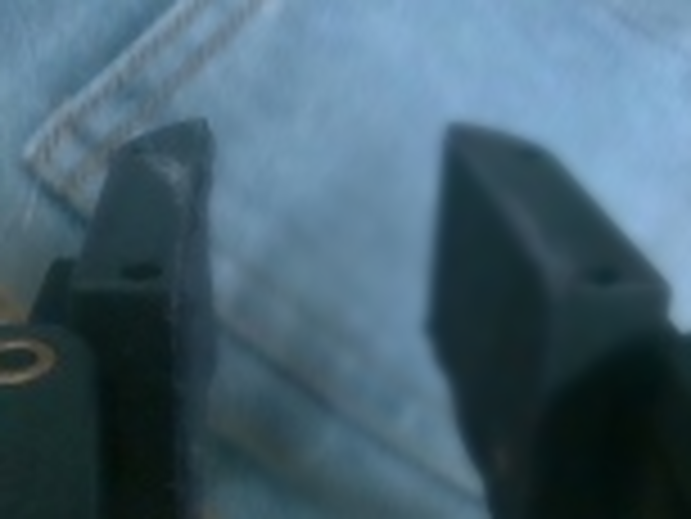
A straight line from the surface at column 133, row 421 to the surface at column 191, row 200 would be 2 centimetres long.
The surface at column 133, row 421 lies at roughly 8 centimetres from the camera.
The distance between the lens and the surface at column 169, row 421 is 8 centimetres.
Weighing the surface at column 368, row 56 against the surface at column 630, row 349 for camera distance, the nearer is the surface at column 630, row 349.
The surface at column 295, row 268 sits 13 centimetres from the camera.
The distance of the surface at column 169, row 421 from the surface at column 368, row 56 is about 8 centimetres.
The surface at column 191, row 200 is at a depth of 9 centimetres.
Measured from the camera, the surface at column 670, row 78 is 18 centimetres away.
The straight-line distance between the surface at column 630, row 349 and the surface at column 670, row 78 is 11 centimetres.
